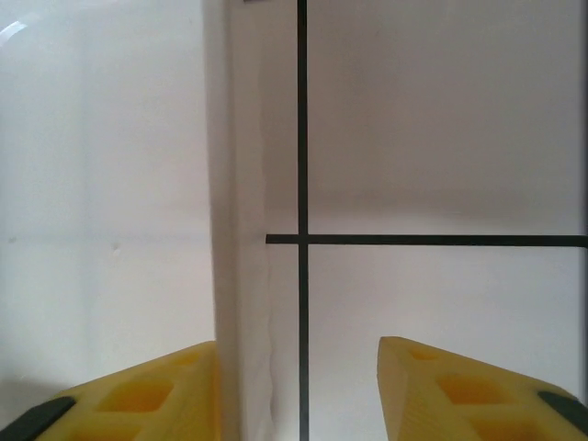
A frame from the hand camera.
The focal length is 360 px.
Operator: Point x=61, y=16 vs point x=531, y=81: how much deeper into the scene is the first?
Robot: ~1.4 inches.
Operator: Can you tell how far point x=105, y=299 is from the camera?
Robot: ~6.4 inches.
Operator: Could you estimate how far point x=315, y=177 is from the camera?
Robot: ~5.6 inches.
Operator: Report the depth value at point x=527, y=166.
Robot: ~4.9 inches.
Operator: Who is nearer to the camera, point x=442, y=183 or point x=163, y=396?
Robot: Point x=163, y=396.
Operator: What's the 3D distance point x=442, y=183 to point x=531, y=81?
Robot: ~1.8 inches.
